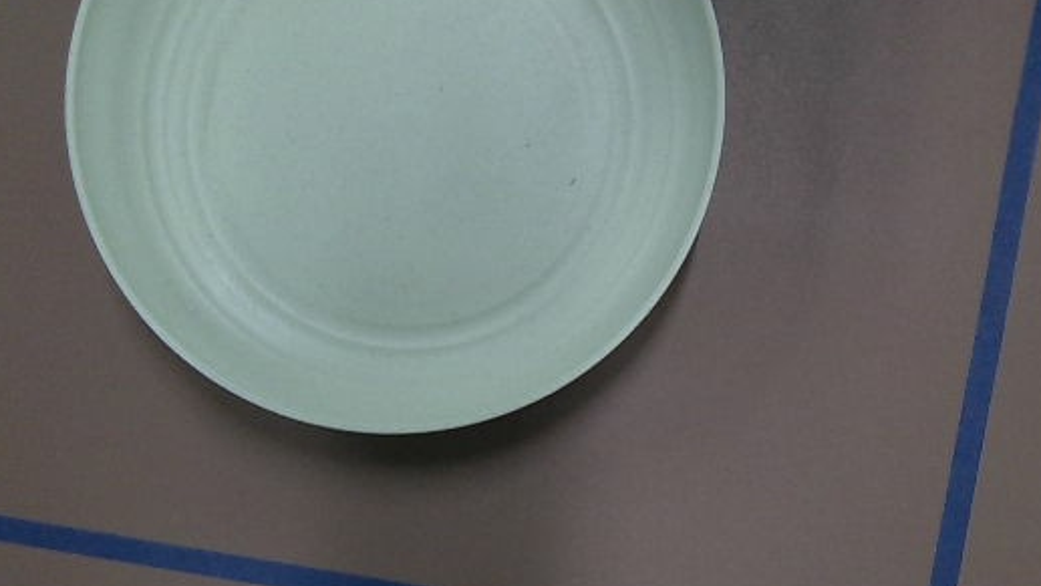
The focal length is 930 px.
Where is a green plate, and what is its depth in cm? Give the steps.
Pixel: (393, 180)
Endpoints: (77, 186), (711, 186)
Size in pixels = 711 - 77 = 634 px
Actual size ≈ 22.1 cm
Depth = focal length × actual size / size in pixels = 930 × 22.1 / 634 = 32.4 cm
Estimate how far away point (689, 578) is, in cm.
35.4
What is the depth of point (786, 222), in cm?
34.8
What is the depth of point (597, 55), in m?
0.342
